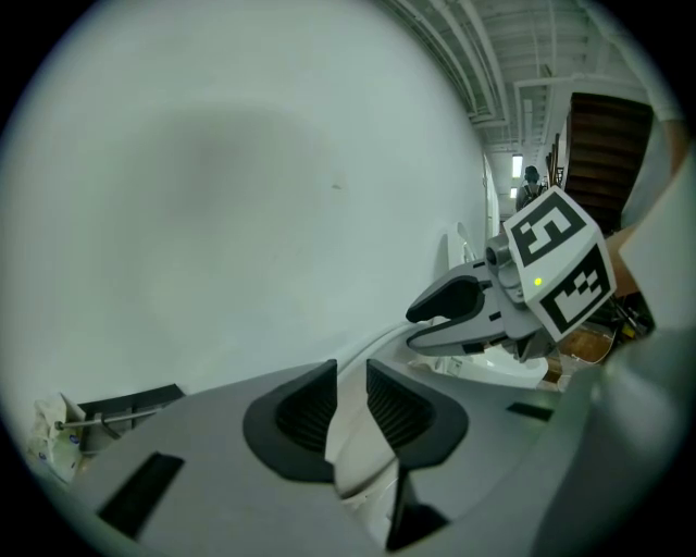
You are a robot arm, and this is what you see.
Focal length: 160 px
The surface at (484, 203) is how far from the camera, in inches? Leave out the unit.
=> 71.6
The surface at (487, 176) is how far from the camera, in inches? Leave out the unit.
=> 76.1
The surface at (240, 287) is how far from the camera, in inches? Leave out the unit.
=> 10.3
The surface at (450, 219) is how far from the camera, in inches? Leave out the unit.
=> 33.9
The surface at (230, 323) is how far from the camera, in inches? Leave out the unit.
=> 10.1
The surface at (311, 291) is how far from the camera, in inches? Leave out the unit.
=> 14.0
